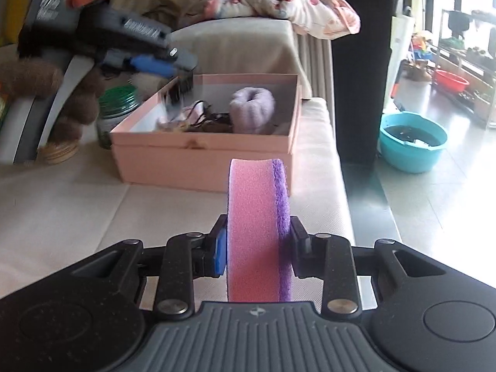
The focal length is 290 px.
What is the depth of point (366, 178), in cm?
119.9
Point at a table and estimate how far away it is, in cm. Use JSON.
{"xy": [61, 202], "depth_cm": 29.2}
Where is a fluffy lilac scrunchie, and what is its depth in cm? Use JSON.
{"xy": [253, 110], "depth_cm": 32.3}
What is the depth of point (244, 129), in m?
0.330
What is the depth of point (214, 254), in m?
0.097
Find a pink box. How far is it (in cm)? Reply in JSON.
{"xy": [207, 160], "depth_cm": 28.1}
